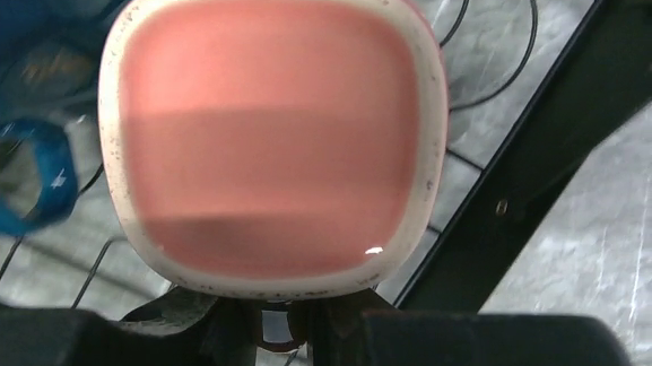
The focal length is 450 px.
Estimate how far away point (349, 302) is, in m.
0.082
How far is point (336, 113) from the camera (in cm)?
7.1
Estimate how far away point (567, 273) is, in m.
0.253
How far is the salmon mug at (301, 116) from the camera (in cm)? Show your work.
Physical span ≈ 5.7 cm
Edges: (100, 116), (446, 116)
Span in the image = 446 - 100 = 346 px
Depth = focal length · physical span / span in the image = 450 · 5.7 / 346 = 7.4 cm
